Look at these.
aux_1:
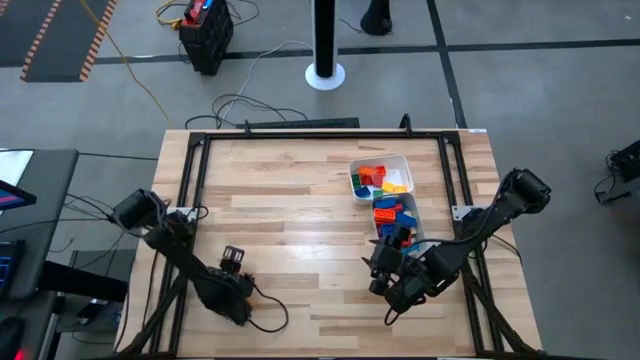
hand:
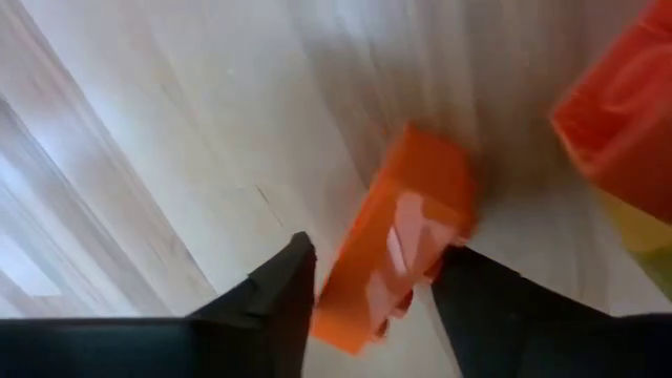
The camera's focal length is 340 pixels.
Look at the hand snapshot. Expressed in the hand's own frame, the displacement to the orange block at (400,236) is 4 millimeters right, 19 millimeters up and 27 millimeters back.
